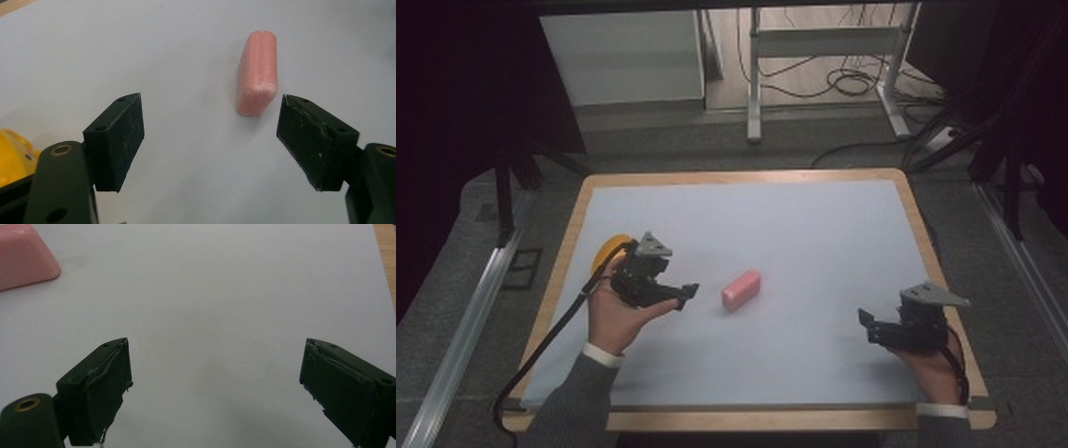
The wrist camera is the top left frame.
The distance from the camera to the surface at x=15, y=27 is 27.2 centimeters.
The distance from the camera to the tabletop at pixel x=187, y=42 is 26.6 centimeters.
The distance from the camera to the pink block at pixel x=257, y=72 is 18.4 centimeters.
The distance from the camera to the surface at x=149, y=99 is 23.1 centimeters.
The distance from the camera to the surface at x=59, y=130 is 21.6 centimeters.
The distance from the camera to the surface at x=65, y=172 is 6.1 centimeters.
